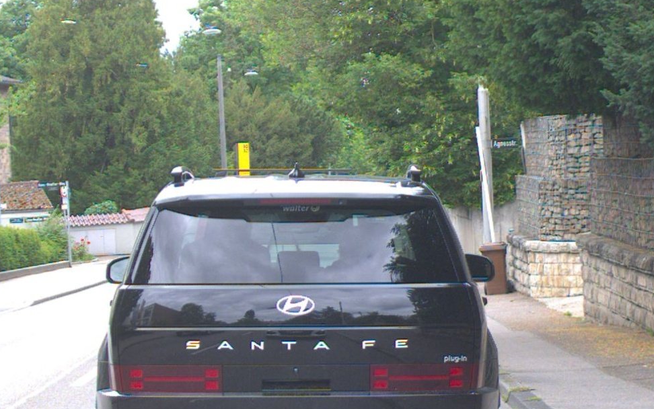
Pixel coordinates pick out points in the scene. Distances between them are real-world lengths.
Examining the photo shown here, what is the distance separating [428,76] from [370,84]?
1289mm

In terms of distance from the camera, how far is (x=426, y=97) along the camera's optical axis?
56.4 m

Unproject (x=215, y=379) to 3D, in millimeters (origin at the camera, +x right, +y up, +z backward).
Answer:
(-472, -740, -9782)

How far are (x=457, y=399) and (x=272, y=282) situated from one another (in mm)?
2196

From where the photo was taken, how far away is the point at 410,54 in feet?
181

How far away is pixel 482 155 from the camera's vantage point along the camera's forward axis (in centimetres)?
5079

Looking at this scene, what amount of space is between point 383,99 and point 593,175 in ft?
53.2

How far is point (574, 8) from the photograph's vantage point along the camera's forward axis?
2166 cm

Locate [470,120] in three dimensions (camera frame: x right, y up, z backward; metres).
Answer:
(3.15, 1.84, -50.63)

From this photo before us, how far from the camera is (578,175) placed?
37.4 m

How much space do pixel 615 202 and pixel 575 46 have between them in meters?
8.58

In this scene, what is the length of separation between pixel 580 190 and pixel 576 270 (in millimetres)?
1279

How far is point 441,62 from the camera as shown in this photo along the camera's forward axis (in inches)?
2051

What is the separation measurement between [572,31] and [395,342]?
12233 mm

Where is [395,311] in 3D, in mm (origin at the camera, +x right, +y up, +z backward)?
(293, -452, -9862)

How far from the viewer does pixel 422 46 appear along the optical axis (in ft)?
176

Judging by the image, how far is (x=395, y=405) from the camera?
987 centimetres

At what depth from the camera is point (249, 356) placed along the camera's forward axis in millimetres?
9764
